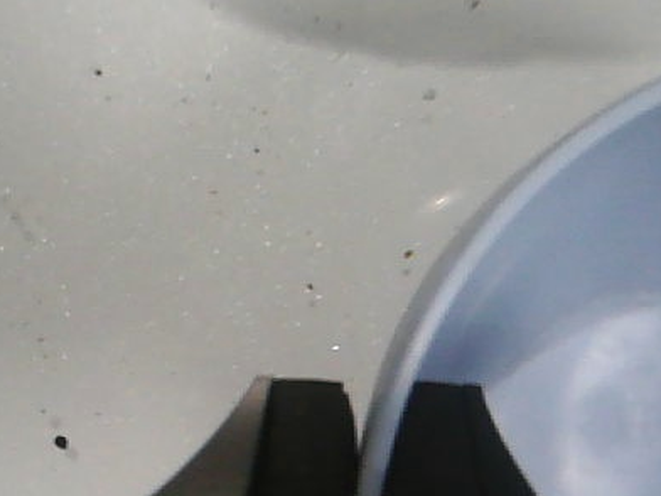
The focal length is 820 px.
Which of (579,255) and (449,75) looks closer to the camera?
(579,255)

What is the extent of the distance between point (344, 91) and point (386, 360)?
64mm

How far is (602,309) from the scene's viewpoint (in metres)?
0.167

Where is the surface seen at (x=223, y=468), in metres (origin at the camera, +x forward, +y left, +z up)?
(0.090, 0.011, -0.024)

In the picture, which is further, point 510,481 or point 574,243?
point 574,243

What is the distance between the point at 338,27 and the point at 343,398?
108 mm

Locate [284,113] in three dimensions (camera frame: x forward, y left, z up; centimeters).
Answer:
(19.2, 1.1, 3.1)

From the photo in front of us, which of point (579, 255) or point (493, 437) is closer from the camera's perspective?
point (493, 437)

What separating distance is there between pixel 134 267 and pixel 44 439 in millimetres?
43

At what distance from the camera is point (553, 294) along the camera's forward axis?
161 mm

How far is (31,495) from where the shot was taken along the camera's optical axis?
190mm

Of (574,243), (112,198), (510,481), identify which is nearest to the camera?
(510,481)

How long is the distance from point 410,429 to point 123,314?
10.5cm

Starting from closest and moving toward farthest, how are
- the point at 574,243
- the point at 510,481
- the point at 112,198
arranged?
the point at 510,481 < the point at 574,243 < the point at 112,198

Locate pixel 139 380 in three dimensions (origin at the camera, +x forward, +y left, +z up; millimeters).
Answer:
(191, 43, -30)

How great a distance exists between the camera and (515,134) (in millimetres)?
192

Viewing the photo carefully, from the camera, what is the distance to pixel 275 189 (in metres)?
0.192

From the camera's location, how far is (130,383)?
0.625ft

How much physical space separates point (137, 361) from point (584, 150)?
11.0 centimetres

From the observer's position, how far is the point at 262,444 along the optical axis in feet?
0.318

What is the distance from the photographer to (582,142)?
139 mm

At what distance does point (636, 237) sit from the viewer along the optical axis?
156 mm

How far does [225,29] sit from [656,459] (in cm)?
13.4
